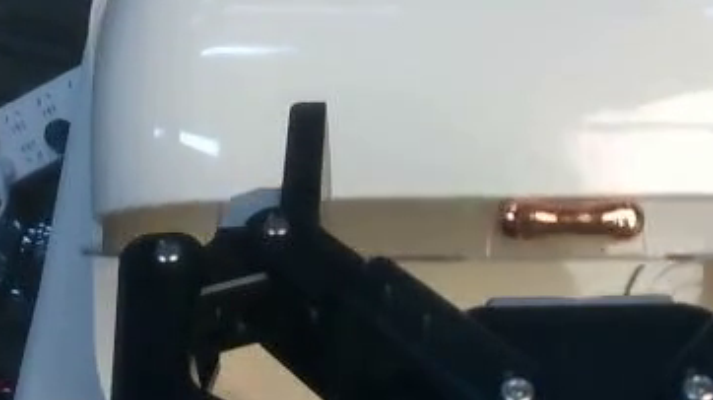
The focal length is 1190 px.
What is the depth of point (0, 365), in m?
1.452
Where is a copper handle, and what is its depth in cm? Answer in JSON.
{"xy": [568, 221], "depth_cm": 36.1}
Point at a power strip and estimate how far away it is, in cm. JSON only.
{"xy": [24, 142], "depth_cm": 141.3}
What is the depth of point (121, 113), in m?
0.390
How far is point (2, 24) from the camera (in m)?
1.435
